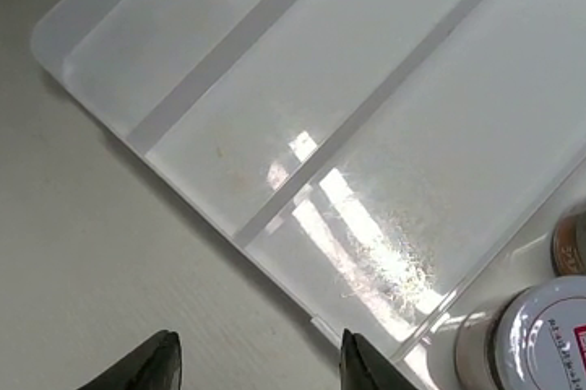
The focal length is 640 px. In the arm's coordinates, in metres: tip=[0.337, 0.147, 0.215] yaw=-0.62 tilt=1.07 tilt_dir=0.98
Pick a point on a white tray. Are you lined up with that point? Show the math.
White tray: pixel (370, 72)
Going straight down, the gripper lands at: (290, 374)
Offset right in the picture: about 0.045 m
Offset up in the picture: about 0.170 m
Picture right, in the arm's axes = (cos(yaw), sin(yaw)) = (cos(-0.62), sin(-0.62)) = (0.814, -0.581)
Picture up, in the arm's axes = (-sin(yaw), cos(yaw)) = (0.581, 0.814)
Move = offset right * picture right + offset up * picture up = 0.045 * (0.814, -0.581) + 0.170 * (0.581, 0.814) = (0.135, 0.112) m
Target = tip + move = (0.337, 0.147) + (0.135, 0.112) = (0.472, 0.259) m
Distance to move = sqrt(0.135^2 + 0.112^2) = 0.175 m
Lined up (within 0.02 m)? 0.175 >= 0.02, so no
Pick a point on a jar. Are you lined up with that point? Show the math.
Jar: pixel (565, 353)
Going straight down, the gripper lands at: (290, 374)
Offset right in the picture: about 0.109 m
Offset up in the picture: about 0.005 m
Picture right, in the arm's axes = (cos(yaw), sin(yaw)) = (cos(-0.62), sin(-0.62)) = (0.814, -0.581)
Picture up, in the arm's axes = (-sin(yaw), cos(yaw)) = (0.581, 0.814)
Move = offset right * picture right + offset up * picture up = 0.109 * (0.814, -0.581) + 0.005 * (0.581, 0.814) = (0.092, -0.059) m
Target = tip + move = (0.337, 0.147) + (0.092, -0.059) = (0.429, 0.088) m
Distance to move = sqrt(0.092^2 + (-0.059)^2) = 0.109 m
Lined up (within 0.02 m)? 0.109 >= 0.02, so no
